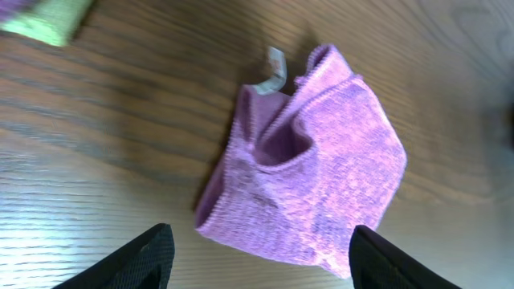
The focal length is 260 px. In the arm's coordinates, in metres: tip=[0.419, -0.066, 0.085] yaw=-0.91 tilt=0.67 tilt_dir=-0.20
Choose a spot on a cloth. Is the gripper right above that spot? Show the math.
Cloth: at (303, 183)
Going straight down, the gripper lands at: (185, 189)
Offset right in the image ≈ 0.062 m
Offset up in the image ≈ 0.006 m
Image right, in the arm's axes = (cos(yaw), sin(yaw)) = (cos(-0.91), sin(-0.91)) = (0.614, -0.790)
Image up, in the arm's axes = (-sin(yaw), cos(yaw)) = (0.790, 0.614)
Move = offset right × image right + offset up × image up = 0.062 × (0.614, -0.790) + 0.006 × (0.790, 0.614) = (0.043, -0.045) m
Target = tip + move = (0.419, -0.066) + (0.043, -0.045) = (0.462, -0.111) m
Length of the move = √(0.043² + (-0.045)²) = 0.062 m
Lined up (within 0.02 m)? 0.062 ≥ 0.02, so no
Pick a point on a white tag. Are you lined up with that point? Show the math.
White tag: at (271, 85)
Going straight down, the gripper lands at: (185, 189)
Offset right in the image ≈ 0.053 m
Offset up in the image ≈ 0.071 m
Image right, in the arm's axes = (cos(yaw), sin(yaw)) = (cos(-0.91), sin(-0.91)) = (0.614, -0.790)
Image up, in the arm's axes = (-sin(yaw), cos(yaw)) = (0.790, 0.614)
Move = offset right × image right + offset up × image up = 0.053 × (0.614, -0.790) + 0.071 × (0.790, 0.614) = (0.089, 0.002) m
Target = tip + move = (0.419, -0.066) + (0.089, 0.002) = (0.508, -0.064) m
Length of the move = √(0.089² + 0.002²) = 0.089 m
Lined up (within 0.02 m)? 0.089 ≥ 0.02, so no
